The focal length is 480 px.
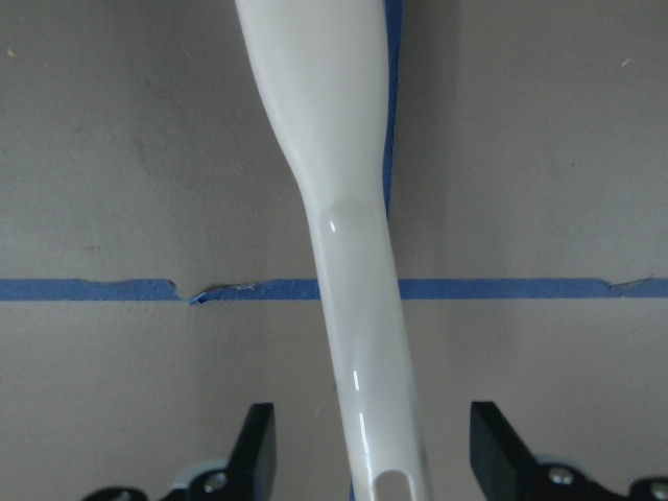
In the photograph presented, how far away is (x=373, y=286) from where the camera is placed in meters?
0.138

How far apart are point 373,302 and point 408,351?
20 mm

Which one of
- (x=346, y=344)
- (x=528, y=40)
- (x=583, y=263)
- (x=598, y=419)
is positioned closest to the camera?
(x=346, y=344)

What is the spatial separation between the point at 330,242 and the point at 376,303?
0.071 ft

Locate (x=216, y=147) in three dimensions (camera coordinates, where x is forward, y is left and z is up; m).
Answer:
(0.185, 0.045, 0.040)

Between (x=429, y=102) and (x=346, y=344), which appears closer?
(x=346, y=344)

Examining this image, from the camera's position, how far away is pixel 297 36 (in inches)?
4.96

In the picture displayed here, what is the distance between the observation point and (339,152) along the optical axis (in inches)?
5.29

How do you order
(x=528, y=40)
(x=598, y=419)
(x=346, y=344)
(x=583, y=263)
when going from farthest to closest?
(x=598, y=419)
(x=583, y=263)
(x=528, y=40)
(x=346, y=344)

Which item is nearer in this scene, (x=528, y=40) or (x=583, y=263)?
(x=528, y=40)

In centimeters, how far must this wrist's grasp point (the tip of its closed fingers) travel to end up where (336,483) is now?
10.7

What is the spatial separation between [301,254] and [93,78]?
0.330 ft

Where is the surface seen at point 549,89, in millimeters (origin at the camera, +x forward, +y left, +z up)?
(186, -82, 63)

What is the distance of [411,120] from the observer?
0.608 feet

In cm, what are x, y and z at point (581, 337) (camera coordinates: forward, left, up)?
(22.7, -11.6, -4.0)

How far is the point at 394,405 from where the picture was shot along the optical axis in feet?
0.455

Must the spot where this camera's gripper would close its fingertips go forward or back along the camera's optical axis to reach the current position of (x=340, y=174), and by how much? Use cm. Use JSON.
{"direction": "back", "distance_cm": 2.5}

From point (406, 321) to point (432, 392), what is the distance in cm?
4.2

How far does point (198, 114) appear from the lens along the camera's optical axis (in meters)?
0.181

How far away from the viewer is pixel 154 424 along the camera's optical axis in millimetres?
227

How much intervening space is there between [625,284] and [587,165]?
6.1 centimetres

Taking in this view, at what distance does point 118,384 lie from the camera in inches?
8.61

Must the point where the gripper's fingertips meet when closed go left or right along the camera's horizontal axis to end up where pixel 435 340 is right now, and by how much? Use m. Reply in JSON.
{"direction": "right", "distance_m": 0.034}

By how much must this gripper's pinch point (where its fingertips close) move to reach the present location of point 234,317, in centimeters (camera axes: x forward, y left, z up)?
(5.0, 5.6, 2.9)

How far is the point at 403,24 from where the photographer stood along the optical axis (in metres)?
0.173

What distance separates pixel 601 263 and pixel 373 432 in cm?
13.9

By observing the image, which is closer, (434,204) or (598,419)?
(434,204)
